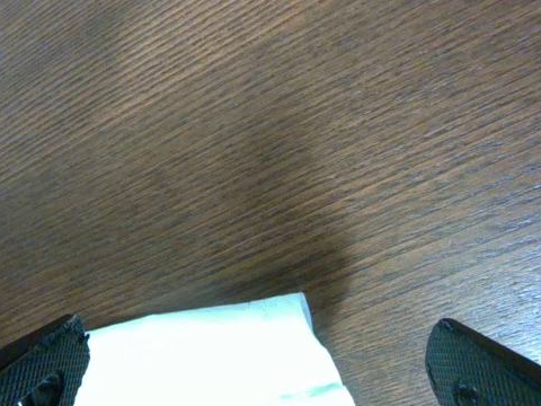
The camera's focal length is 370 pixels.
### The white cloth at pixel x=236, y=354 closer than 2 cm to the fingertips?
no

